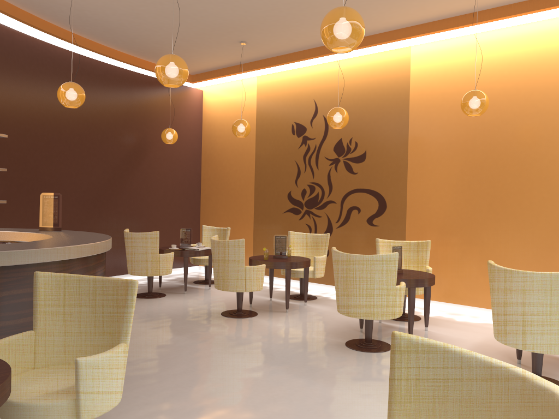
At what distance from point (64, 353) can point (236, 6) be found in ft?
16.1

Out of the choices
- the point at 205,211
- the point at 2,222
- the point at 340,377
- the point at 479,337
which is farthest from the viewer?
the point at 205,211

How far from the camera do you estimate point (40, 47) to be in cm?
717

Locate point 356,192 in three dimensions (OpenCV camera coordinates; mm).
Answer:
(1252, -279, 7849)

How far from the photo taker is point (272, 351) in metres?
4.77

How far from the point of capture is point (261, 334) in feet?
17.7

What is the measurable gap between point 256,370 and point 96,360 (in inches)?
80.5

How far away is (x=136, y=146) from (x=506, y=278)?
693cm

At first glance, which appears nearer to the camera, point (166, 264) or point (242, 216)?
point (166, 264)

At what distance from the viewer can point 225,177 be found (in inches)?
384

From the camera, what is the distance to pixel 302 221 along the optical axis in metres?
8.53

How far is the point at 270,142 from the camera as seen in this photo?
9.01 metres

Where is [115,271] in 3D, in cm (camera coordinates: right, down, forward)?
(-291, 111, 859)

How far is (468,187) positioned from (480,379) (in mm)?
5632

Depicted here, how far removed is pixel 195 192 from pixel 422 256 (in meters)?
5.22

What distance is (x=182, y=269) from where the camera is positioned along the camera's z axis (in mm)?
9998

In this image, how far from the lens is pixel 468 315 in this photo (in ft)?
21.6

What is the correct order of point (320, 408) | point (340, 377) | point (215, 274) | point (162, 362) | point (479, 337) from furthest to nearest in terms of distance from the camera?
point (215, 274)
point (479, 337)
point (162, 362)
point (340, 377)
point (320, 408)

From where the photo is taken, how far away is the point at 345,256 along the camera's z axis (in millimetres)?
4773

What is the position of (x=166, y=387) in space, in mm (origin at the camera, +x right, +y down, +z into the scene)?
(-881, 1392, 3782)

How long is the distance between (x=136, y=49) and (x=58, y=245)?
17.9 feet

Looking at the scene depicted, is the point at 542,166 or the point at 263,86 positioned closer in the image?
the point at 542,166

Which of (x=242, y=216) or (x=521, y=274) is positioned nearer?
(x=521, y=274)
